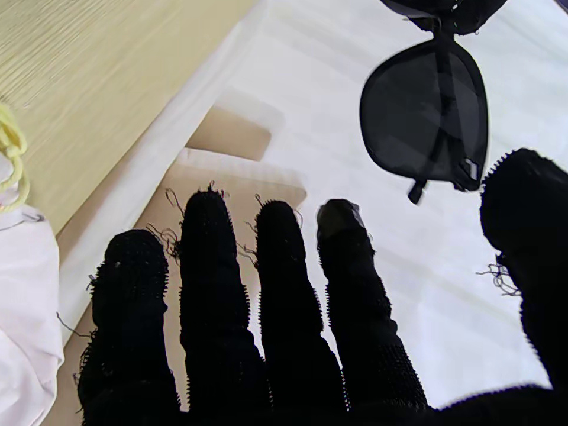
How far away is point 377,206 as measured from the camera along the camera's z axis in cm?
56.5

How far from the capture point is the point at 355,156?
1.920 feet

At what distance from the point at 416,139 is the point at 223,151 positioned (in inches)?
17.07

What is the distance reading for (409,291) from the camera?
0.53 m

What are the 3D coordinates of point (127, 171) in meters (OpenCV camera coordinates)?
(-0.228, -0.061, 0.491)

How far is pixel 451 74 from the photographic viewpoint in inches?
5.40

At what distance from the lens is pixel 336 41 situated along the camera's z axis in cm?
66.4

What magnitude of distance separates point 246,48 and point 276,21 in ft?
0.32

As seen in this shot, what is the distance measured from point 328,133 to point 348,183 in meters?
0.10

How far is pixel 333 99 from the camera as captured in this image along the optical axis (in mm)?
614

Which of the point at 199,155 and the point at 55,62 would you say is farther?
the point at 199,155

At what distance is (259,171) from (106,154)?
21.7 centimetres

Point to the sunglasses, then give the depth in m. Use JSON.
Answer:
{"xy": [426, 119], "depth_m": 0.141}

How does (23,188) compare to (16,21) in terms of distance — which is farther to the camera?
(23,188)

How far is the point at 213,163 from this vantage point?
1.739ft

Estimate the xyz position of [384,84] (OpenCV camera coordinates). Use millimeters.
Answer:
(45, -56, 139)

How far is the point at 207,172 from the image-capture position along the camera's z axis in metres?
0.52
